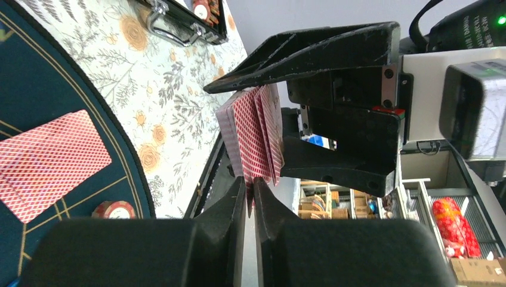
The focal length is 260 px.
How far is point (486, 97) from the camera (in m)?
0.112
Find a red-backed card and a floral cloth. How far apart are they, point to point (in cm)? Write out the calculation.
Red-backed card: at (53, 155), depth: about 23.2 cm
Floral cloth: at (148, 74), depth: about 36.3 cm
Gap in the image plane: about 11.5 cm
Depth gap = 36.3 - 23.2 = 13.1 cm
Total distance = sqrt(gap in the image plane^2 + depth gap^2) = sqrt(11.5^2 + 13.1^2) = 17.4 cm
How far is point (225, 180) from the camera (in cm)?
53.1
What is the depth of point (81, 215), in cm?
24.9
